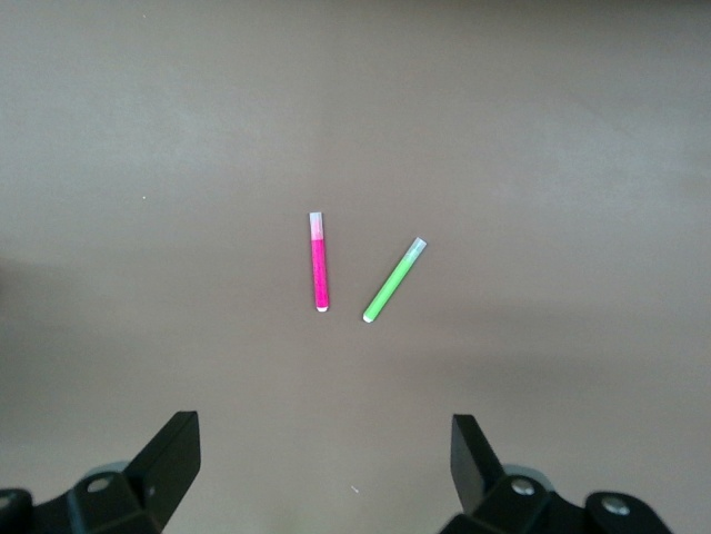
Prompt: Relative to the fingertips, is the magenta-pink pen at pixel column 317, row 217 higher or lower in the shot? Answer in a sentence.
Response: In the shot, the magenta-pink pen at pixel column 317, row 217 appears higher than the fingertips.

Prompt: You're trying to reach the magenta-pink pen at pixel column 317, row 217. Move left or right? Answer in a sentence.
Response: With respect to the fingers, the magenta-pink pen at pixel column 317, row 217 is located on the left.

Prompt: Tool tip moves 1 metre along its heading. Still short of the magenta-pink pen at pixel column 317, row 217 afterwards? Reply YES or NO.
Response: NO

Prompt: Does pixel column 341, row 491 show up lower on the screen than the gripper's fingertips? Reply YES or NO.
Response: YES.

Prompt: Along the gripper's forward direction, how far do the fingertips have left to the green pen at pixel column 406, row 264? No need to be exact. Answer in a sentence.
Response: Only counting the approach direction, the green pen at pixel column 406, row 264 is forward of the fingertip plane by 0.41 metres.

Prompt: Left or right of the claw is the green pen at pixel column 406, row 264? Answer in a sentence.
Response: To line up with the green pen at pixel column 406, row 264, the gripper must shift right.

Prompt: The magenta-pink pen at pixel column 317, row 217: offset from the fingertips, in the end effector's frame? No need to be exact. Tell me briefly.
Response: Shift 0.04 metres left, 0.08 metres up and 0.42 metres forward.

